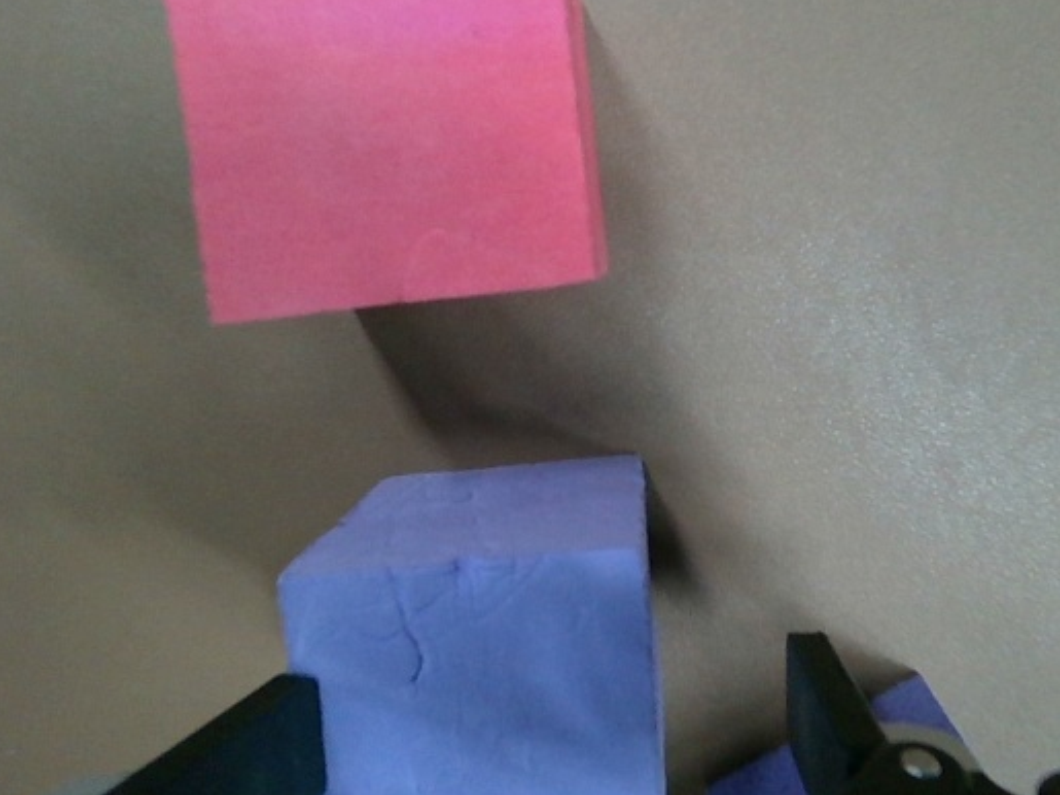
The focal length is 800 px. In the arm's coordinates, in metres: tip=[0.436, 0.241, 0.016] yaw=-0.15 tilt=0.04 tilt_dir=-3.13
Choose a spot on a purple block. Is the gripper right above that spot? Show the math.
Purple block: at (478, 662)
Spot straight below the gripper: (553, 645)
Gap right in the image ≈ -0.008 m
Gap up in the image ≈ 0.016 m (measured in the arm's xy plane; from this camera angle, the point appears below the landing spot)
Image right, in the arm's axes = (cos(yaw), sin(yaw)) = (cos(-0.15), sin(-0.15)) = (0.989, -0.149)
Image up, in the arm's axes = (-sin(yaw), cos(yaw)) = (0.149, 0.989)
Move = gap right × image right + gap up × image up = -0.008 × (0.989, -0.149) + 0.016 × (0.149, 0.989) = (-0.006, 0.017) m
New position = tip + move = (0.436, 0.241) + (-0.006, 0.017) = (0.430, 0.258) m
Length of the move = √((-0.006)² + 0.017²) = 0.018 m
Lined up (within 0.02 m)? 0.018 < 0.02, so yes
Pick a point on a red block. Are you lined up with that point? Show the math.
Red block: at (375, 85)
Spot straight below the gripper: (553, 645)
Gap right in the image ≈ -0.020 m
Gap up in the image ≈ 0.104 m
Image right, in the arm's axes = (cos(yaw), sin(yaw)) = (cos(-0.15), sin(-0.15)) = (0.989, -0.149)
Image up, in the arm's axes = (-sin(yaw), cos(yaw)) = (0.149, 0.989)
Move = gap right × image right + gap up × image up = -0.020 × (0.989, -0.149) + 0.104 × (0.149, 0.989) = (-0.004, 0.106) m
New position = tip + move = (0.436, 0.241) + (-0.004, 0.106) = (0.432, 0.347) m
Length of the move = √((-0.004)² + 0.106²) = 0.106 m
Lined up (within 0.02 m)? 0.106 ≥ 0.02, so no
